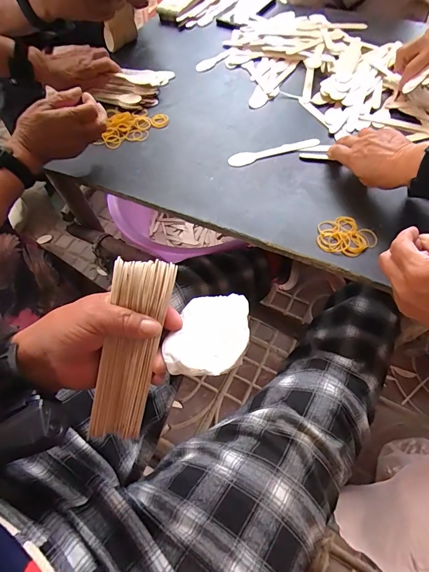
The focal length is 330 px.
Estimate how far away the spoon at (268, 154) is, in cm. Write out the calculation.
Edge pixels: (227, 162), (318, 144)
Actual size across the line of sight ≈ 15.3 cm
Size in the image = sqrt((318 - 227)^2 + (162 - 144)^2) = 93 px
Depth = focal length * actual size / size in the image = 330 * 15.3 / 93 = 54.3 cm
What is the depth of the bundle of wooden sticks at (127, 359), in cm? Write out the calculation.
Edge pixels: (148, 261), (118, 437)
Actual size across the line of sight ≈ 15.5 cm
Size in the image = sqrt((148 - 118)^2 + (437 - 261)^2) = 179 px
Depth = focal length * actual size / size in the image = 330 * 15.5 / 179 = 28.6 cm
